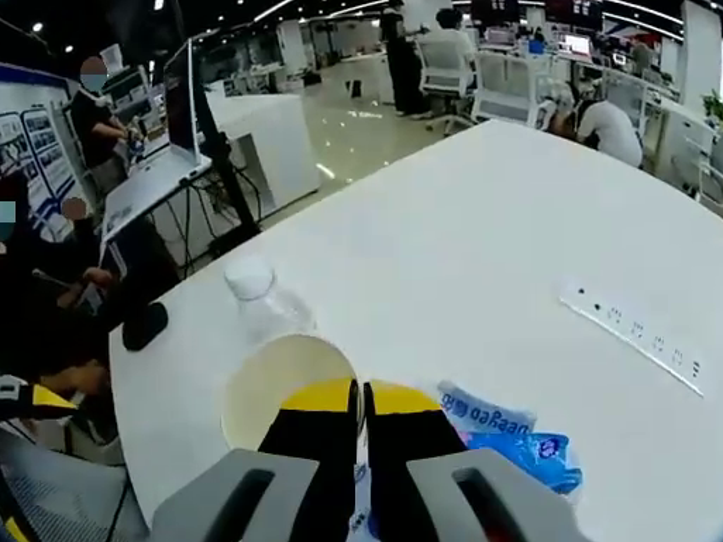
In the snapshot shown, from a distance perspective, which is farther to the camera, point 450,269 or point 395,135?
point 395,135

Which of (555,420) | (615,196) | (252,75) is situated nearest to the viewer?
(555,420)

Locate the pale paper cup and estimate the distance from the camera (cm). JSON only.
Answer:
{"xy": [286, 386], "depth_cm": 13.3}

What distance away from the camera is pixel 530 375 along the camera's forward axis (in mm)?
268

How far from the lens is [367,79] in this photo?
4.136 meters

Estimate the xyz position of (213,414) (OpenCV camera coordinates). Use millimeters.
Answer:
(-172, 171, 289)

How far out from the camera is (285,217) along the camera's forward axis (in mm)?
1975

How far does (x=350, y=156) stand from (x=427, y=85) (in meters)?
1.010

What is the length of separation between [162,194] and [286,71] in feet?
18.867

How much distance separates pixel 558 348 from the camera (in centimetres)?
28.0

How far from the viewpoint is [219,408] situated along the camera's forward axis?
0.966 ft

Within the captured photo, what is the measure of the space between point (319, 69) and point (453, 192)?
5.644 m

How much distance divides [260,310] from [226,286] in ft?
0.913

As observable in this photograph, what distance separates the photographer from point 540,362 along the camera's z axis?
0.275 m

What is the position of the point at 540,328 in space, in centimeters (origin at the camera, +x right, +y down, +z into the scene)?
(21.2, 7.2, 30.4)

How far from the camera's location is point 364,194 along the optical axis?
1.872 ft

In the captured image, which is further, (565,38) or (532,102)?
(565,38)

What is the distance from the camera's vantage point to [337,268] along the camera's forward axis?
0.436m
